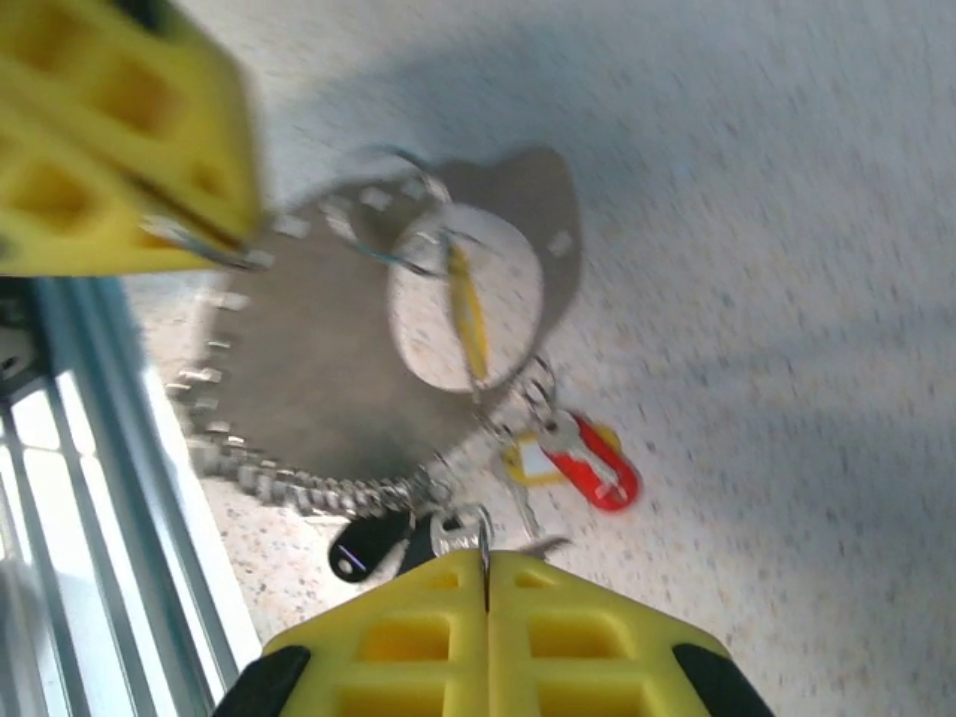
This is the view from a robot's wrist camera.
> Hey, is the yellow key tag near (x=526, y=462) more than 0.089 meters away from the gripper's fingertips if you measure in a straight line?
Yes
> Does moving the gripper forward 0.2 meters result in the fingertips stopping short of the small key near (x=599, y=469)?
No
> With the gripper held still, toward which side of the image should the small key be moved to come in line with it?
left
